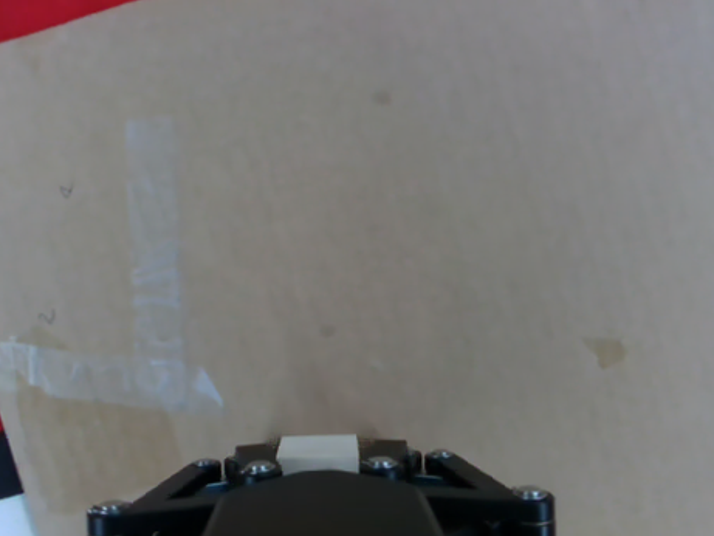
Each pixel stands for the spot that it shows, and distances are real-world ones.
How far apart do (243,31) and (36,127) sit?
0.092 m

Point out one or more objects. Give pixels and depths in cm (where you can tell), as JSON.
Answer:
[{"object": "small block", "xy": [318, 450]}, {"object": "cardboard sheet", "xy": [443, 220], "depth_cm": 28.1}]

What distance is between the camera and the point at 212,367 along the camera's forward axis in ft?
0.916

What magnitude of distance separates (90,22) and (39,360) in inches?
5.40

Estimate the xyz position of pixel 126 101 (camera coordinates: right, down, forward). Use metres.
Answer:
(-0.092, -0.067, 0.278)

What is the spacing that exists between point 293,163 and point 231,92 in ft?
0.124

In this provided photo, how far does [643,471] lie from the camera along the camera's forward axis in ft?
0.932

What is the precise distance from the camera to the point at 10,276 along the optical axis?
27.7 centimetres

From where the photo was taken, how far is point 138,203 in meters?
0.278

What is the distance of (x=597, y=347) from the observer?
28.3cm

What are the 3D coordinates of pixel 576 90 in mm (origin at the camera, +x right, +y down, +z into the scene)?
(86, -70, 282)

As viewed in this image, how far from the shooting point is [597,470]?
28.3cm

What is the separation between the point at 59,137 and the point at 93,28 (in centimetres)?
4.5

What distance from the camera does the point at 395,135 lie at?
0.919 feet

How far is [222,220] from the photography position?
27.9cm
